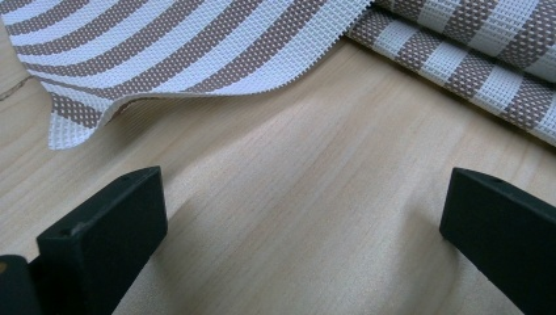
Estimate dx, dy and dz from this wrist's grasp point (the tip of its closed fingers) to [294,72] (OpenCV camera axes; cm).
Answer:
(-0.2, -4.5, 1.3)

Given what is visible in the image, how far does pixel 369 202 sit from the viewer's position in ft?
0.333

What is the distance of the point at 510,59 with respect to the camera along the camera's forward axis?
11.0cm

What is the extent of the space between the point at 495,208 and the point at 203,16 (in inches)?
5.47

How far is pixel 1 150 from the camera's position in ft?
0.363

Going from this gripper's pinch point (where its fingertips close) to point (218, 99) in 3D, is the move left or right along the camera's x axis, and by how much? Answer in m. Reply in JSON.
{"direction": "left", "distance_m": 0.035}

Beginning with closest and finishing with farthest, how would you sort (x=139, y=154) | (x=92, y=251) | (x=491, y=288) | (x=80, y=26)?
(x=92, y=251), (x=491, y=288), (x=139, y=154), (x=80, y=26)

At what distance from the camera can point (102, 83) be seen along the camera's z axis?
125mm

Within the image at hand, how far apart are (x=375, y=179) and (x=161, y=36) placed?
118mm

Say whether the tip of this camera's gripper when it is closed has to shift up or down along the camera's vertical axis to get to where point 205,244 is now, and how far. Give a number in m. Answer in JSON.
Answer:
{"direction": "down", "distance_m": 0.022}

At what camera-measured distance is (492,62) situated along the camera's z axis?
117mm

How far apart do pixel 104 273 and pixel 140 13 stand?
0.438ft

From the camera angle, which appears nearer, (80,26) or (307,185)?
(307,185)

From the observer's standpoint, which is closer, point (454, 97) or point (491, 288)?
point (491, 288)

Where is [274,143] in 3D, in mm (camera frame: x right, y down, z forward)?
(-1, -6, 113)

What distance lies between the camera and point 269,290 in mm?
89

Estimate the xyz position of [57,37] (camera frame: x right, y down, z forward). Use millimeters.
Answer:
(-109, -59, 139)

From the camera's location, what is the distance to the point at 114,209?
0.061 m

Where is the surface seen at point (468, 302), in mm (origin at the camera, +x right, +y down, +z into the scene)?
(59, 45, 87)

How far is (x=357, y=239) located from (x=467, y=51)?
3.76 inches

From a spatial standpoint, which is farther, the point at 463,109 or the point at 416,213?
the point at 463,109

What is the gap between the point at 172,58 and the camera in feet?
0.430

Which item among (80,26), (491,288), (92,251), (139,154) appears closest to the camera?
(92,251)

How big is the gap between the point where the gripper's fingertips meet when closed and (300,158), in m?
0.008

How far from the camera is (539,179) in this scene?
0.106 metres

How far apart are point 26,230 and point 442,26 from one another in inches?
6.86

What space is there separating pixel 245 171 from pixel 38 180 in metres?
0.077
